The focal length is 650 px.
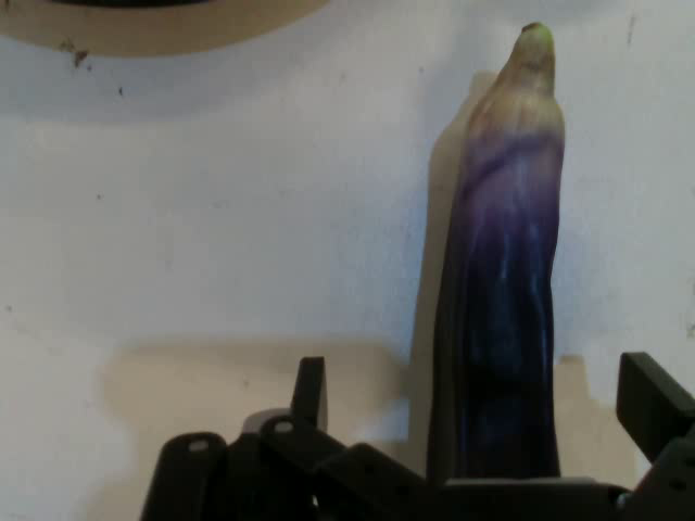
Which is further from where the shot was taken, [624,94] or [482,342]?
[624,94]

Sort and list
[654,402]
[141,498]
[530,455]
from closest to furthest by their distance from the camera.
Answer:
[654,402] < [530,455] < [141,498]

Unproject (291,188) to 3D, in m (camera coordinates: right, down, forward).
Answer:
(-0.019, -0.024, 0.220)

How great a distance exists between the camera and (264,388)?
215mm

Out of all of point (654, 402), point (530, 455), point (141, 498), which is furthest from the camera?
point (141, 498)

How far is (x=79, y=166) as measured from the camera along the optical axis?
0.220 meters

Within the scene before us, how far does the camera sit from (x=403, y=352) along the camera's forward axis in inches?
8.51

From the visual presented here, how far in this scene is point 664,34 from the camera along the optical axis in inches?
8.88

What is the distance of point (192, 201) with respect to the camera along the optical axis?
0.219 metres

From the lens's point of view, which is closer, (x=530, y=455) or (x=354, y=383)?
(x=530, y=455)

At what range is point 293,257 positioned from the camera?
0.218 m

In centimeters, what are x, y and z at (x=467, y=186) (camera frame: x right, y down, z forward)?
(3.5, -2.2, 19.2)

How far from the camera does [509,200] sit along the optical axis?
0.604ft

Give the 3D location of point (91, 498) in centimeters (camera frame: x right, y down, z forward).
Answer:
(-8.2, 7.6, 21.1)

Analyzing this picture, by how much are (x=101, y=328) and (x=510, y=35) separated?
168mm

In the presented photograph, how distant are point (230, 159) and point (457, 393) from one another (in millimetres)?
106

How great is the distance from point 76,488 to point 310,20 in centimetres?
17.2

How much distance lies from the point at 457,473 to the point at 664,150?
0.129 meters

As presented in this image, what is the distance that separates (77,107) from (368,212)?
0.338 ft

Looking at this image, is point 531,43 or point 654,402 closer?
point 654,402

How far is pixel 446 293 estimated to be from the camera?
0.197 m

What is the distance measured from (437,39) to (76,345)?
0.516 feet

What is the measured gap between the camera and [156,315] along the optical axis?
0.216 meters
